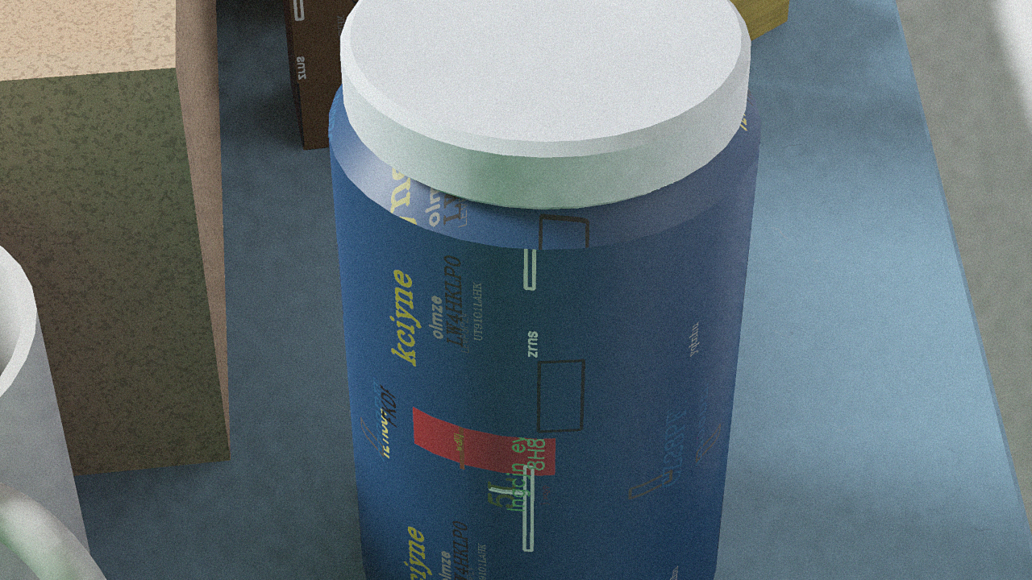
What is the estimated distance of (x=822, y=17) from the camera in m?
0.642

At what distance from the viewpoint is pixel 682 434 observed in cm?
37.5

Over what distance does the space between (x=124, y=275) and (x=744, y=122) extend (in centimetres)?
15.9

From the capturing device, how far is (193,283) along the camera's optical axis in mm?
435

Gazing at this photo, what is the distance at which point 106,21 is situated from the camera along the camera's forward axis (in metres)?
0.635

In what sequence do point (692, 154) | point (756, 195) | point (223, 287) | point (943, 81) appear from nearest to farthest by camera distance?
point (692, 154) < point (223, 287) < point (756, 195) < point (943, 81)

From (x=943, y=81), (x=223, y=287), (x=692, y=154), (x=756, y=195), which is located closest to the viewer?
(x=692, y=154)

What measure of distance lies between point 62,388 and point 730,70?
198 mm

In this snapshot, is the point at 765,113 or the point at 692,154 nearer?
the point at 692,154

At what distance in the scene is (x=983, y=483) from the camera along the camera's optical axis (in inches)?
18.37

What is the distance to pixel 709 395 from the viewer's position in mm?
377

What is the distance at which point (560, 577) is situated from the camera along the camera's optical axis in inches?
15.24

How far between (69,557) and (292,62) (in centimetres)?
26.4

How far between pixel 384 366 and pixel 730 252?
7.3 centimetres

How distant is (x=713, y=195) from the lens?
34.1 cm

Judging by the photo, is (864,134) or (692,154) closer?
(692,154)

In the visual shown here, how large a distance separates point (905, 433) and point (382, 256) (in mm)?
189

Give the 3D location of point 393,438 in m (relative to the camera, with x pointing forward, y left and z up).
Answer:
(0.380, 0.026, -0.031)

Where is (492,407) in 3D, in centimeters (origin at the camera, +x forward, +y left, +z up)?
(35.7, 0.5, -2.3)

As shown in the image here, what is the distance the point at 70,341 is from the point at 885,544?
0.205 m

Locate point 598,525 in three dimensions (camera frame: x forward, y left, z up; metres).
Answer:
(0.379, -0.017, -0.049)

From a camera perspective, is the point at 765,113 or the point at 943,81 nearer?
the point at 765,113

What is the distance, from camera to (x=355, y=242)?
356 mm
